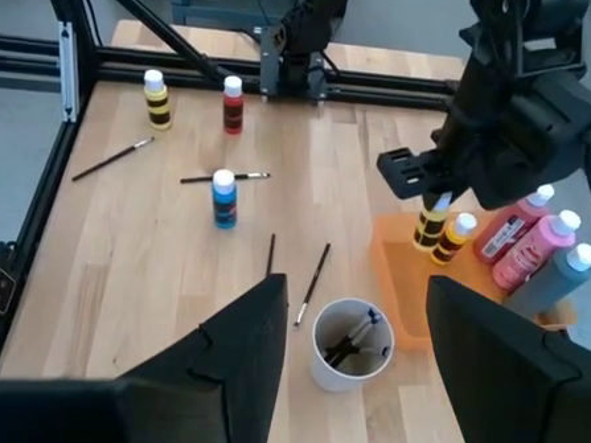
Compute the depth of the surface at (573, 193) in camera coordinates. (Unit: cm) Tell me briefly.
The surface at (573, 193) appears at a camera distance of 199.4 centimetres.

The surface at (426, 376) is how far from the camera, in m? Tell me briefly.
In camera coordinates, the surface at (426, 376) has a depth of 0.552 metres.

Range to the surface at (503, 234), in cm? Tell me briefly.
The surface at (503, 234) has a depth from the camera of 60.0 centimetres.

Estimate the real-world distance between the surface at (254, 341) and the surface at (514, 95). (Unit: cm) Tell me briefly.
The straight-line distance between the surface at (254, 341) and the surface at (514, 95) is 34.9 centimetres.

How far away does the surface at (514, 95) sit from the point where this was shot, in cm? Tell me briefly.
The camera sees the surface at (514, 95) at a depth of 34.0 centimetres.

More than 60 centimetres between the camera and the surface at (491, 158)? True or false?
False.

